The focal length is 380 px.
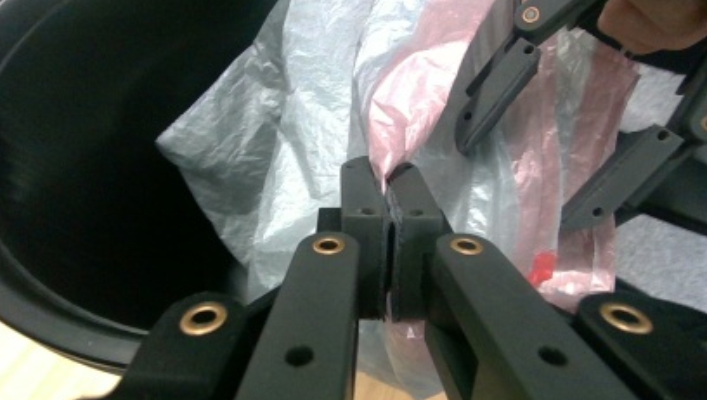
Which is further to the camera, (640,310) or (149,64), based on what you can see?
(149,64)

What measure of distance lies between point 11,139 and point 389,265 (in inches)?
7.56

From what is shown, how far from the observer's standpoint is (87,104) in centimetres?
20.9

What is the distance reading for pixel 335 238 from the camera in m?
0.079

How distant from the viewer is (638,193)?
103 mm

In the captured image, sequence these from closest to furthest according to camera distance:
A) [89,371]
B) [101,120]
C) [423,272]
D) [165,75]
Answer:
[423,272], [101,120], [165,75], [89,371]

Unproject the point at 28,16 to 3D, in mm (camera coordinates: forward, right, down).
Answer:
(176, -154, -87)

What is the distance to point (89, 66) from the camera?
20.6 cm

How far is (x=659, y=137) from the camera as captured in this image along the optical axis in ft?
0.373

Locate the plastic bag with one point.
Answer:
[333, 123]

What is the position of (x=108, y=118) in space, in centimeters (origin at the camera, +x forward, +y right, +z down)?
(22.1, -14.6, -4.9)

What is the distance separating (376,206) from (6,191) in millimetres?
177

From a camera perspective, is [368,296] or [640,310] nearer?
[640,310]

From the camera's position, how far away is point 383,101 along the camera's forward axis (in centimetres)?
11.7

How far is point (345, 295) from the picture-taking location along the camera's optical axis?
0.208ft

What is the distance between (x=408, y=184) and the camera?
100mm

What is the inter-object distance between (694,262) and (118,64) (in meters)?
1.353

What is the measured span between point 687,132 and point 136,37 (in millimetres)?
266
